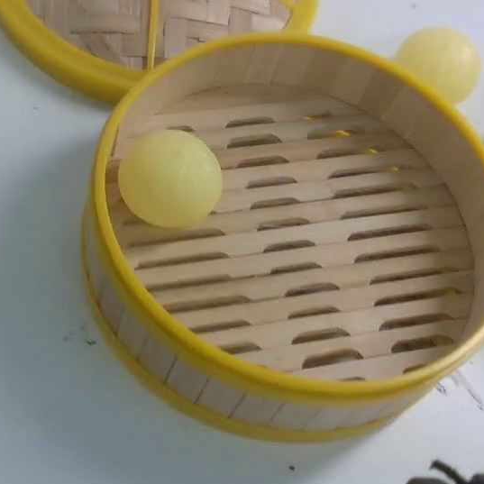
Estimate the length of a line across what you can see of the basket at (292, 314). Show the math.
Physical size ≈ 22.6 cm
Edges: (255, 437), (344, 44)
Size in pixels = √((344 - 255)² + (437 - 44)²) = 403 px
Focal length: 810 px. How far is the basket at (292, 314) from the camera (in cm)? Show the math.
Depth = focal length · physical size / size in pixels = 810 · 22.6 / 403 = 45.4 cm
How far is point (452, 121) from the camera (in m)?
0.446
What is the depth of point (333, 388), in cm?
36.7
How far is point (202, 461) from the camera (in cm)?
41.2
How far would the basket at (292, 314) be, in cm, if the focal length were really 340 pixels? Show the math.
Depth = focal length · physical size / size in pixels = 340 · 22.6 / 403 = 19.1 cm
